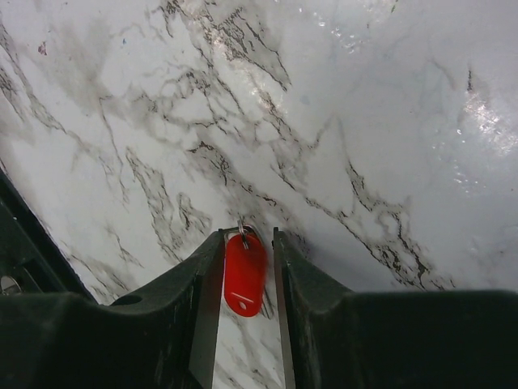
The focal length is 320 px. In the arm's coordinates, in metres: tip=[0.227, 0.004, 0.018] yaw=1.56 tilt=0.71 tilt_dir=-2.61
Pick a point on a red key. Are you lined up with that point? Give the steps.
Red key: at (245, 265)
Spot straight below the gripper: (256, 231)
Error right in the picture ≈ -0.004 m
Error up in the picture ≈ -0.016 m
Picture right, in the arm's axes = (cos(yaw), sin(yaw)) = (cos(1.56), sin(1.56)) = (0.011, 1.000)
Picture up, in the arm's axes = (-sin(yaw), cos(yaw)) = (-1.000, 0.011)
Move = error right · picture right + error up · picture up = -0.004 · (0.011, 1.000) + (-0.016) · (-1.000, 0.011) = (0.016, -0.004) m
Goal = tip + move = (0.227, 0.004) + (0.016, -0.004) = (0.243, 0.000) m
Distance to move = √(0.016² + (-0.004)²) = 0.016 m
Lined up (within 0.02 m)? 0.016 < 0.02, so yes
